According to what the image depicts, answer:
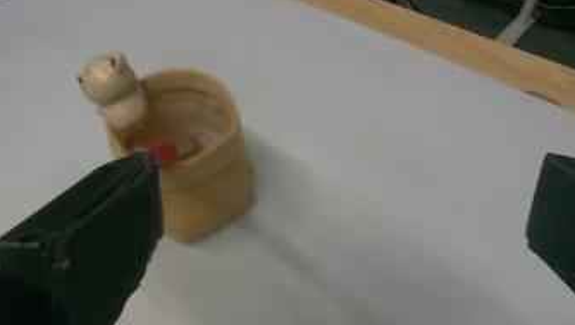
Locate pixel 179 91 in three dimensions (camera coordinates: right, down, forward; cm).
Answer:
(-6.6, -4.4, 23.3)

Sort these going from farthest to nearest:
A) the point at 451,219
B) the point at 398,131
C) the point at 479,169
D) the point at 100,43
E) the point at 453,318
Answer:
the point at 100,43
the point at 398,131
the point at 479,169
the point at 451,219
the point at 453,318

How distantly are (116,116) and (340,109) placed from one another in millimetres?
177

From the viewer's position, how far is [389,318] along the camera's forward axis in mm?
207

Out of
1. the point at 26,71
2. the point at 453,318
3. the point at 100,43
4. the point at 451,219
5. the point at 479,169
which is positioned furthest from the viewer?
the point at 100,43

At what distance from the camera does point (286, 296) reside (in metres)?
0.217

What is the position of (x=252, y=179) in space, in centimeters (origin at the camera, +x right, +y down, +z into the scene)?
(-2.2, 1.1, 24.4)

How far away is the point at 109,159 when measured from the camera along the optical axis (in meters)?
0.284

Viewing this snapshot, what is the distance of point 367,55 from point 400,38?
8.1 cm

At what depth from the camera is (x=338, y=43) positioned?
0.371m

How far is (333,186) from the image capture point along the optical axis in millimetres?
263

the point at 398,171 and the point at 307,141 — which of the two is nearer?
the point at 398,171

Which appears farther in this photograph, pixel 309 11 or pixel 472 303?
pixel 309 11

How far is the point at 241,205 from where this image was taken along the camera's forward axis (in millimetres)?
238

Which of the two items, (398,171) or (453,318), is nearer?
(453,318)

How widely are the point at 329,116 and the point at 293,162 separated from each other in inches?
2.24

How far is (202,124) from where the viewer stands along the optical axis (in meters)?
0.258

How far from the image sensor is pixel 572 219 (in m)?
0.072

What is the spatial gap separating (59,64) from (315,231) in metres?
0.296

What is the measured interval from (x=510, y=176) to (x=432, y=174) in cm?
5.6

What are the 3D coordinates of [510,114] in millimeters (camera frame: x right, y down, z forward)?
(188, -41, 304)

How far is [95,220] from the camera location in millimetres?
63

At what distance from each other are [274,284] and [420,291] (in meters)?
0.085
